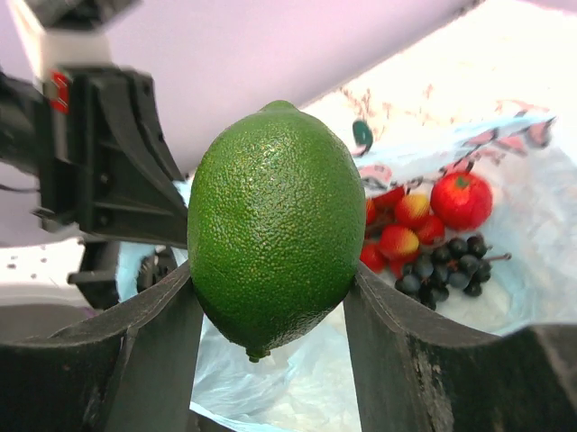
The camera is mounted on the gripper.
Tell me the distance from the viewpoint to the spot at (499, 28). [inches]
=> Its depth is about 24.0 in.
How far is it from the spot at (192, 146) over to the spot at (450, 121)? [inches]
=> Around 17.4 in.
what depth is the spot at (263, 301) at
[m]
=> I'd estimate 0.105 m.
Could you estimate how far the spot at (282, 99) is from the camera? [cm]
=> It's about 67.9 cm away.
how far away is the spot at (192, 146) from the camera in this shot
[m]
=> Depth: 0.661 m.
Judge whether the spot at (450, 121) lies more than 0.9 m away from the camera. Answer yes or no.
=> No.
